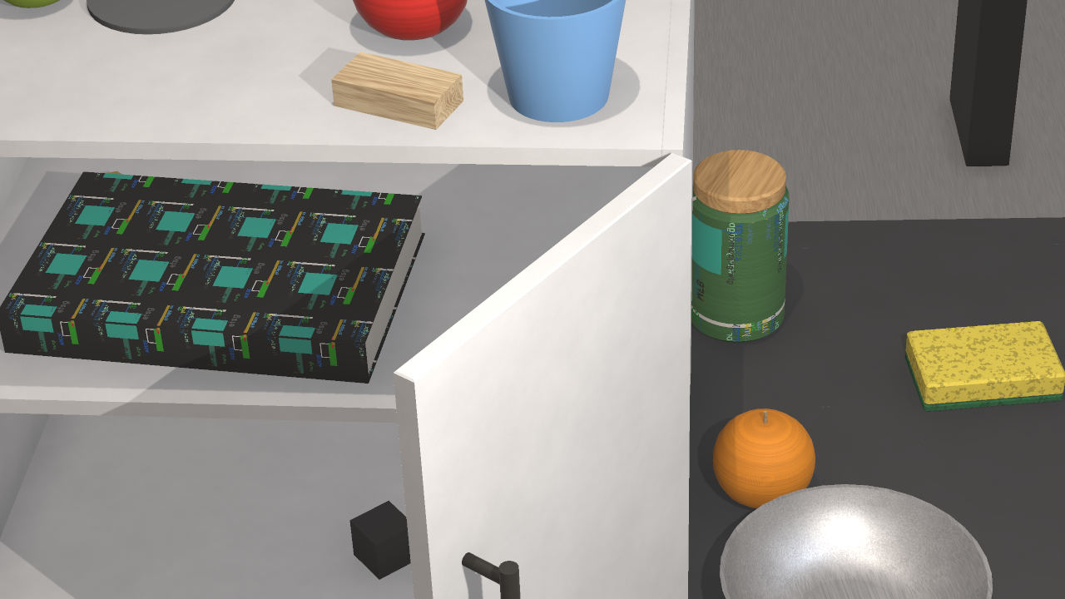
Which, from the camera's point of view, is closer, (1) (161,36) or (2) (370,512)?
(1) (161,36)

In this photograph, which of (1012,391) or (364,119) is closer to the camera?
(364,119)

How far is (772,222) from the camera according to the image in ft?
5.58

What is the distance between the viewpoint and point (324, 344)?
139.7cm

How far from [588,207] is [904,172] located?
1882mm

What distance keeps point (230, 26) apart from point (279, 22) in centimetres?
3.0

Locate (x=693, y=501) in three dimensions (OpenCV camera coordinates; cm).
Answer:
(11.8, 14.8, 161.9)

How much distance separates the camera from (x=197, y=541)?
1.59 metres

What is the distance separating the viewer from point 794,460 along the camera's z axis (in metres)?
1.57

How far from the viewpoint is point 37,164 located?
1634 mm

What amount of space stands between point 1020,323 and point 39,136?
814mm

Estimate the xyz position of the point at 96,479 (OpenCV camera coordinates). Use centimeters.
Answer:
(-32.6, 13.5, 164.5)

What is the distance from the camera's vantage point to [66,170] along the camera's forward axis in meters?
1.63

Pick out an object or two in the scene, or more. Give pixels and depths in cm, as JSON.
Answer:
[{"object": "jar", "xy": [739, 245], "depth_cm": 170.6}, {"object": "block", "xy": [381, 540], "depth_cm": 153.2}]

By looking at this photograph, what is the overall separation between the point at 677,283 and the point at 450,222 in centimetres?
30.6

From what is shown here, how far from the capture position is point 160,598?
5.054 ft

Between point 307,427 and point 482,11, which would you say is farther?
point 307,427

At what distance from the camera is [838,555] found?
1554mm
